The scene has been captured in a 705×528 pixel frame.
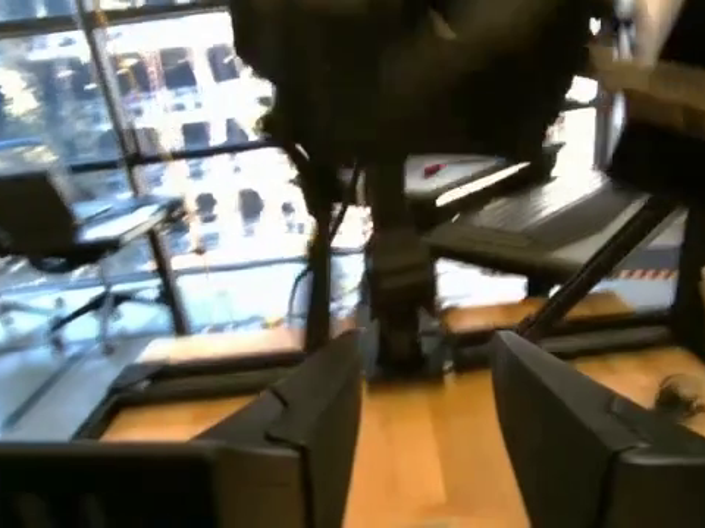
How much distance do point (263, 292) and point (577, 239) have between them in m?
2.223

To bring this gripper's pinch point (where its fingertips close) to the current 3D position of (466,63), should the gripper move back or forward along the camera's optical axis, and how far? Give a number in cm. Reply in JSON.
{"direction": "forward", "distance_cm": 2.1}

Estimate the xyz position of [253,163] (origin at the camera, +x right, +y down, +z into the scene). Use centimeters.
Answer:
(-66.0, -67.4, 323.9)

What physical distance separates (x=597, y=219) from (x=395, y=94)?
796 mm

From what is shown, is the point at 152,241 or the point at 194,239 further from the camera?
the point at 194,239

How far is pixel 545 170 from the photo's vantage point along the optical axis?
116.1 cm

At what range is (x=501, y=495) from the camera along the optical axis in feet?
1.353

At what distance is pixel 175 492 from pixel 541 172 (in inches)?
48.57

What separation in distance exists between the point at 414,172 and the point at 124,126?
2.758 m

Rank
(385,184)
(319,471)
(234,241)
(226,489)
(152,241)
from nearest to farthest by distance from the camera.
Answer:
(226,489) < (319,471) < (385,184) < (152,241) < (234,241)

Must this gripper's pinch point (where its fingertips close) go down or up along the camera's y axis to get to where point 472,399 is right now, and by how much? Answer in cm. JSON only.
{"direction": "down", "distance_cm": 13.7}

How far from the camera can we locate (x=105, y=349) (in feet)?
8.725

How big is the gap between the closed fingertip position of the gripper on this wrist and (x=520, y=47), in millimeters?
88

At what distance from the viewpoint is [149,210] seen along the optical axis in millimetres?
2049

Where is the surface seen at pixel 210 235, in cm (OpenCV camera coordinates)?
(-98.4, -19.9, 338.5)

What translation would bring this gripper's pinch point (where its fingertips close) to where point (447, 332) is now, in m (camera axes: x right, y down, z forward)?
(0.109, 0.070, 0.514)

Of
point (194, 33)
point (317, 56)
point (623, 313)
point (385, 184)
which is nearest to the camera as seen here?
point (317, 56)

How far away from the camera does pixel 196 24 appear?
2978 millimetres

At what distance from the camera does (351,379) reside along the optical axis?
84mm

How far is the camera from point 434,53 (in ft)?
0.421

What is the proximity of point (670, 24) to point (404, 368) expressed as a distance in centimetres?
50.2

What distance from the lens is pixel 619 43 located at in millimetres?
140

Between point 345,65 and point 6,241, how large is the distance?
2062 millimetres

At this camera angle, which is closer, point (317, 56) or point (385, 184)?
point (317, 56)

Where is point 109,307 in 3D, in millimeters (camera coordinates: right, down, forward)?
(-1433, 257, 2887)

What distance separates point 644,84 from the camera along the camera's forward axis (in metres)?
0.136
